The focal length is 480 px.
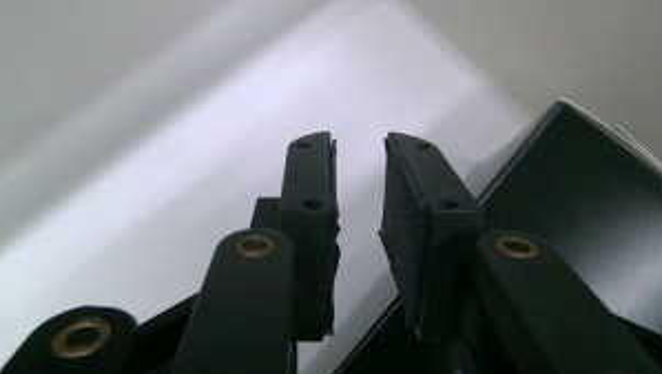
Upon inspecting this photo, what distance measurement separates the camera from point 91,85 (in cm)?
15.6

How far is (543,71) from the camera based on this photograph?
0.143 m

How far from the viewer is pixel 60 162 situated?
0.518 feet

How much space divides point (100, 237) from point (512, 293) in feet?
0.430

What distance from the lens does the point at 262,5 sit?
0.172 meters

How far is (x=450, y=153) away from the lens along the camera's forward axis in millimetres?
161

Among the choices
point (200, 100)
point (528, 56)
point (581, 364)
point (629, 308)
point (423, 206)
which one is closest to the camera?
point (581, 364)

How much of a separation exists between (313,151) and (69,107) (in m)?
0.100

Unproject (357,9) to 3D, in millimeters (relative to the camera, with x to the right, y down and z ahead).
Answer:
(10, -65, 175)

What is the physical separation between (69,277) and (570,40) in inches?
6.39

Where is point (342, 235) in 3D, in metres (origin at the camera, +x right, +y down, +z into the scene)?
(0.004, 0.015, 0.154)

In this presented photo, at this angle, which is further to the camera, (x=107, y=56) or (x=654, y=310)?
(x=107, y=56)

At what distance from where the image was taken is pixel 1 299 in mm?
147

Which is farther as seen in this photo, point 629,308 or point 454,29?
point 454,29

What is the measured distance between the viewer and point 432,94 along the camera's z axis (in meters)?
0.167

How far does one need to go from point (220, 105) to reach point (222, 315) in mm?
115

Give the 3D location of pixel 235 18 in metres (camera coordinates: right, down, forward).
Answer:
(-0.034, -0.061, 0.170)

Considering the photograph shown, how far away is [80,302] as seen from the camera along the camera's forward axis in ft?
0.484

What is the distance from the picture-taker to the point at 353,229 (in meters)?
0.155

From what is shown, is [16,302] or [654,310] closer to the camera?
[654,310]

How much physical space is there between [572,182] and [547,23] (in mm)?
44

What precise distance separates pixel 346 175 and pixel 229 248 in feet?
0.290

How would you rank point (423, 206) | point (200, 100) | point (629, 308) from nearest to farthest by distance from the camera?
1. point (423, 206)
2. point (629, 308)
3. point (200, 100)
